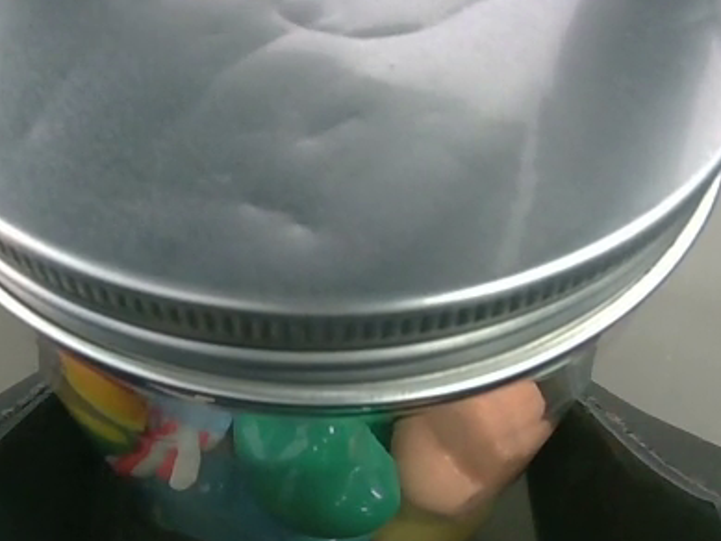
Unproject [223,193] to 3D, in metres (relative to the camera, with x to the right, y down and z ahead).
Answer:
(-0.012, -0.006, 0.060)

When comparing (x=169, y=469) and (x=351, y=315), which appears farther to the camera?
(x=169, y=469)

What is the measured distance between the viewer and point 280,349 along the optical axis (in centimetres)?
6.1

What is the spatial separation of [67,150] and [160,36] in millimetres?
15

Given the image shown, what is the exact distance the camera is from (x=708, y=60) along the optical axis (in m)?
0.070

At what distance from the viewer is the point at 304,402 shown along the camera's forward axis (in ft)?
0.225

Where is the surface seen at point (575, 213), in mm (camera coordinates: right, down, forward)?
(18, -5, 62)

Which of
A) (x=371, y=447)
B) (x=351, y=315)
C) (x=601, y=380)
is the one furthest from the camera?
(x=601, y=380)

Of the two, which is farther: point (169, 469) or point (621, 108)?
point (169, 469)

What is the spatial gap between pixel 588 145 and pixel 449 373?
2.4cm

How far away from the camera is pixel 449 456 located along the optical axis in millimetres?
88

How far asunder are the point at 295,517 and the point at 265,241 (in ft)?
0.135

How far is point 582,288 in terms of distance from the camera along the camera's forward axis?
0.210 feet

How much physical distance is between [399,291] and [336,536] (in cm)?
4.4

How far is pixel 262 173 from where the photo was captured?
0.202ft

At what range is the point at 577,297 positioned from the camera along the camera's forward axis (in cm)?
6.5

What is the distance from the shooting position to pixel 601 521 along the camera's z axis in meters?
0.105

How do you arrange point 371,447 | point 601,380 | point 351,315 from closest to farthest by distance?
point 351,315, point 371,447, point 601,380

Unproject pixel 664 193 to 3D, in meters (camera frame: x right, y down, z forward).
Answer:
(0.026, -0.006, 0.063)

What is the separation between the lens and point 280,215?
0.197 feet

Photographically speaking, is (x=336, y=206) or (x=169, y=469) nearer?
(x=336, y=206)

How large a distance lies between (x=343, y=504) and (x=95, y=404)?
32 millimetres
